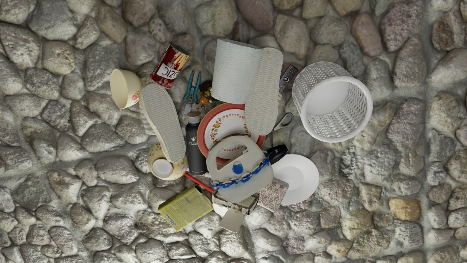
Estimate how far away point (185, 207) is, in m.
1.20
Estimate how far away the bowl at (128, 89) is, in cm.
101.3
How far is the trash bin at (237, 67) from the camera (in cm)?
95.7
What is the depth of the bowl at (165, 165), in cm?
112.9
